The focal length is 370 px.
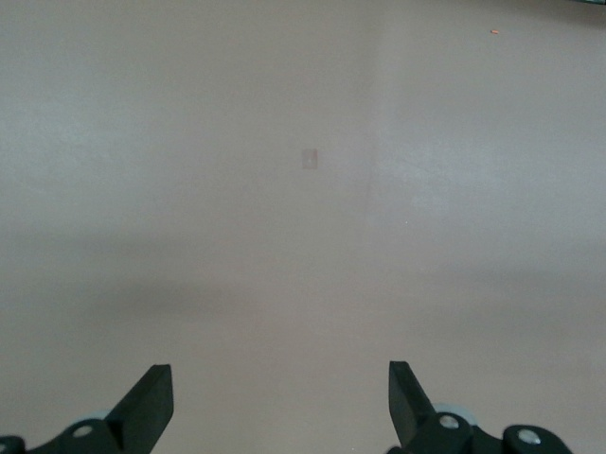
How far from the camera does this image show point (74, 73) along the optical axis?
20.00 inches

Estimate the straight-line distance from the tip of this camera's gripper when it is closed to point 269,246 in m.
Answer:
0.391

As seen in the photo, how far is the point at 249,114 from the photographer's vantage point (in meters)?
0.529

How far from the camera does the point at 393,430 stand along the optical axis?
59.7cm

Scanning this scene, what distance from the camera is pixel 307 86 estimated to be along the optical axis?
1.740 feet

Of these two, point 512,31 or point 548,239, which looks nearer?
point 512,31

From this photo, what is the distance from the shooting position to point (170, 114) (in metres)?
0.522

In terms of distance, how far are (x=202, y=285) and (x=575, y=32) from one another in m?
0.678

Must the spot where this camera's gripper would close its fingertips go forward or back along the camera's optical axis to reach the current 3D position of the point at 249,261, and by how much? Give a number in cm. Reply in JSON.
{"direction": "forward", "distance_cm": 38.7}

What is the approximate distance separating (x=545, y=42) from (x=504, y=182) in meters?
0.216

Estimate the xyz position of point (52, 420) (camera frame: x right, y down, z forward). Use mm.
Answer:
(-387, 290, 557)

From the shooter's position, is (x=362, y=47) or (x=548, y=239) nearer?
(x=362, y=47)

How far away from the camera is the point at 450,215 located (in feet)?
1.854

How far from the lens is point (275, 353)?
569 millimetres

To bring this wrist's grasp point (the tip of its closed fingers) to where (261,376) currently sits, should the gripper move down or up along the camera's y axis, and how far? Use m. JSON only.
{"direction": "down", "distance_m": 0.166}

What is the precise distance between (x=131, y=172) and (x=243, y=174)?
0.162m

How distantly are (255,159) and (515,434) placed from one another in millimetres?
486

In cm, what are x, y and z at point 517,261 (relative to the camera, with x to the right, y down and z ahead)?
(33.7, 4.9, 58.0)

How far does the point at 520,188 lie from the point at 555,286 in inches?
6.76

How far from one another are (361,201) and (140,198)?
0.324 metres

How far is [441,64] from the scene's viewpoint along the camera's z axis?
0.540 m

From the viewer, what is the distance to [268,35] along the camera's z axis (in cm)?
51.9

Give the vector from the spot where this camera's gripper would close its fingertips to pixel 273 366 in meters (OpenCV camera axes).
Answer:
(-0.041, 0.149, 0.407)

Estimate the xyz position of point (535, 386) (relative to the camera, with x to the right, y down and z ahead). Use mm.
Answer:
(382, 259, 605)

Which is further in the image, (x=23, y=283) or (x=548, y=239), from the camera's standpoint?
(x=548, y=239)
